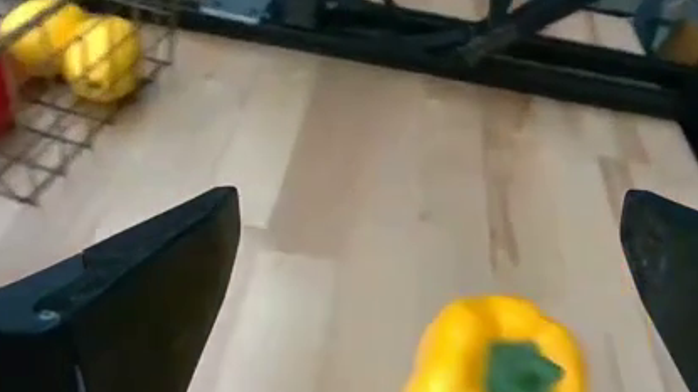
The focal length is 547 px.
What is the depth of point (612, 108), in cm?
49.3
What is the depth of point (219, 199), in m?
0.099
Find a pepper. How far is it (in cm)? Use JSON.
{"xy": [495, 356], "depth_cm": 21.8}
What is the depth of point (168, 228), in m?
0.085
